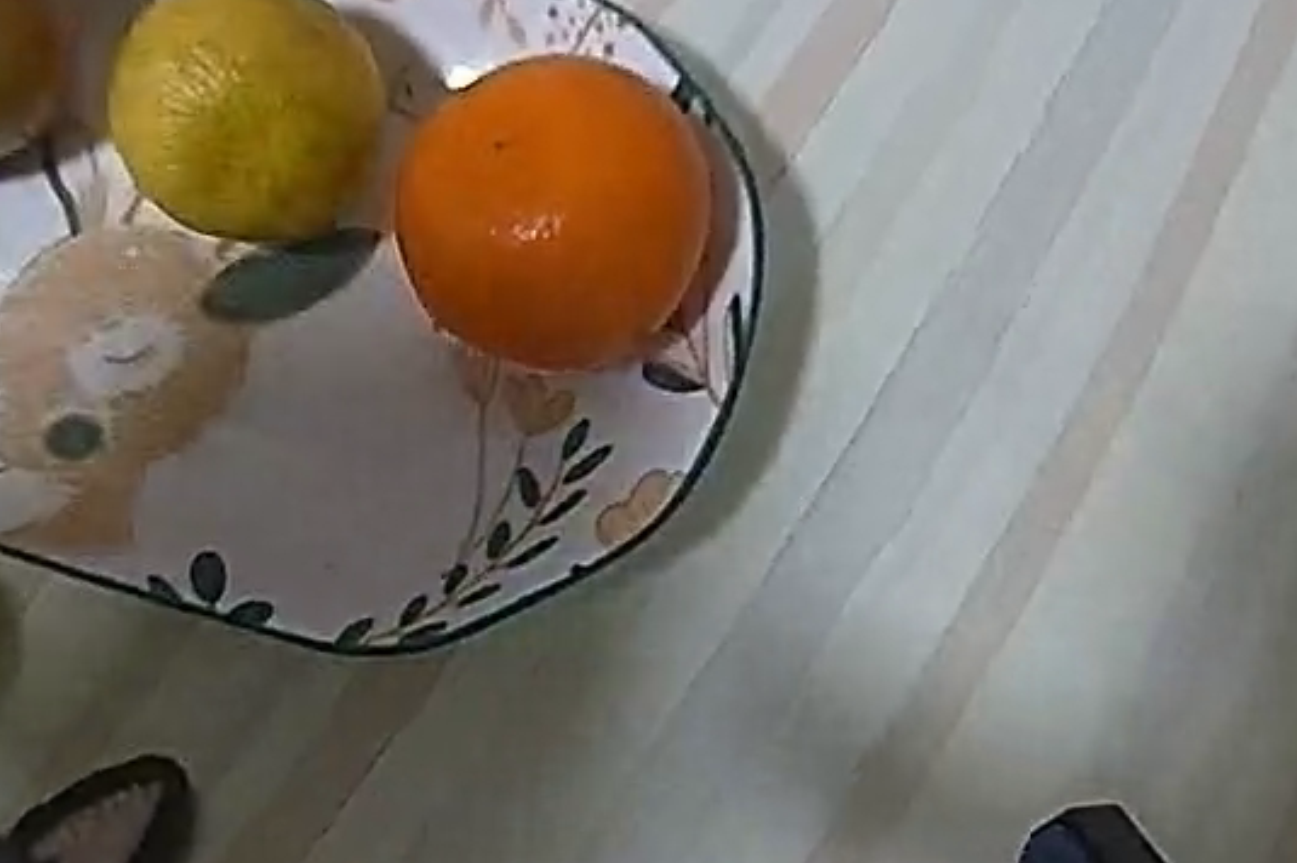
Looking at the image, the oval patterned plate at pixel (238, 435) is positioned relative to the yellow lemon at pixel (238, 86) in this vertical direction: down.
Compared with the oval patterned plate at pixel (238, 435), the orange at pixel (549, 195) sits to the right in the photo.
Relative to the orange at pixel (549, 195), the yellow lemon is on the left in the image.
